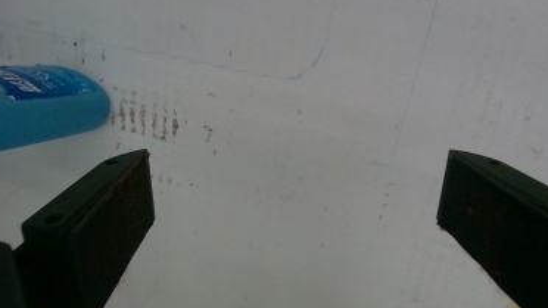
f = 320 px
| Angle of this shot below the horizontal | 71° |
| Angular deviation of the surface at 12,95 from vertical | 7° |
